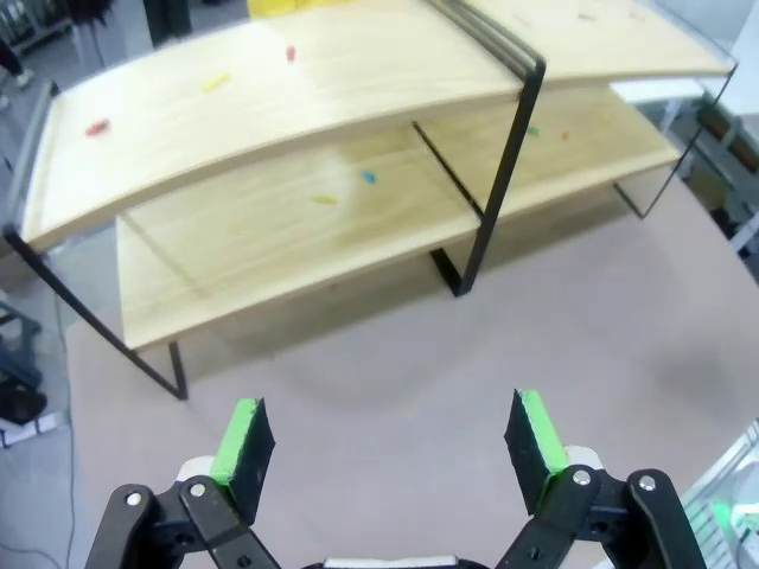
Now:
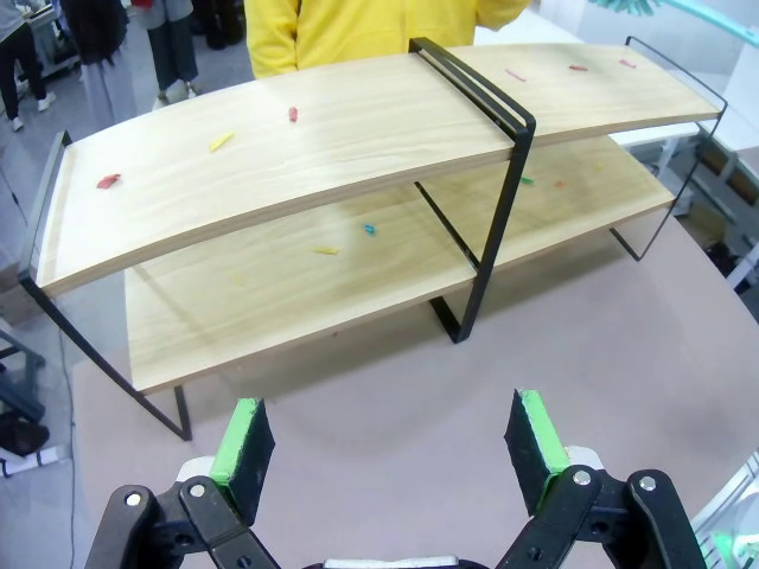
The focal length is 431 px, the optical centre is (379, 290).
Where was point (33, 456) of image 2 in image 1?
[32, 425]
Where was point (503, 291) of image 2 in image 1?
[507, 244]
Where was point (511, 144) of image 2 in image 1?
[520, 84]
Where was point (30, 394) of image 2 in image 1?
[27, 361]
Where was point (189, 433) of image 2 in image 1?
[184, 391]
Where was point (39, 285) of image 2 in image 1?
[25, 239]
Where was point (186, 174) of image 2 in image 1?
[178, 116]
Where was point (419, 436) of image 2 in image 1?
[420, 391]
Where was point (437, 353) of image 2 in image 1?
[438, 308]
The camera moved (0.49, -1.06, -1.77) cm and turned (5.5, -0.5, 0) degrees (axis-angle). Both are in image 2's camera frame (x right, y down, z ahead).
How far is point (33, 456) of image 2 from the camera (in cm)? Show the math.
In image 1: (32, 425)
Lens distortion: too large to triangulate
Depth by eye: about 121.6 cm
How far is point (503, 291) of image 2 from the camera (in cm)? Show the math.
In image 1: (507, 244)
Lens distortion: small
With the camera's turn undone = (507, 244) rotated by (-5.5, 0.5, 0) degrees = (510, 285)
Disparity in x = 510 - 503 = 7 px, too small to triangulate
Depth by eye: about 66.5 cm
